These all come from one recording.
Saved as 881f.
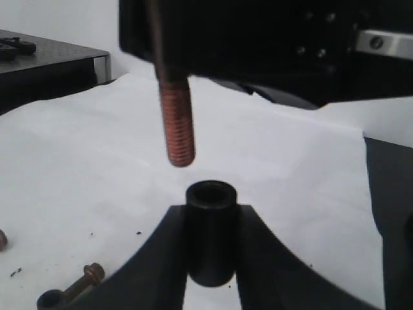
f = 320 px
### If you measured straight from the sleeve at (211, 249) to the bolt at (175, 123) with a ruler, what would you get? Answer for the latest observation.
approx. 1.8 inches

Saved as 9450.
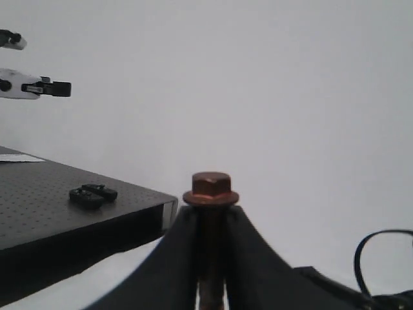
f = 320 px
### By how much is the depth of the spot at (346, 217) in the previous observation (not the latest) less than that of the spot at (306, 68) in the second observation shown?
12.9 inches

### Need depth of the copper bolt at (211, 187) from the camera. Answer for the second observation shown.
approx. 4.4 inches

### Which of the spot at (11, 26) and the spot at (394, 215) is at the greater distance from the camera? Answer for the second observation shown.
the spot at (11, 26)

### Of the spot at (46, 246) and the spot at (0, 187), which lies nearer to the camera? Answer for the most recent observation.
the spot at (46, 246)

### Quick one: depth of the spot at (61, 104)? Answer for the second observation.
approx. 43.5 inches

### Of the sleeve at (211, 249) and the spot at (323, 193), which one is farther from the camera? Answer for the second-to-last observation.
the spot at (323, 193)

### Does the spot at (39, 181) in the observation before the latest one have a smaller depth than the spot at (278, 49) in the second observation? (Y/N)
Y

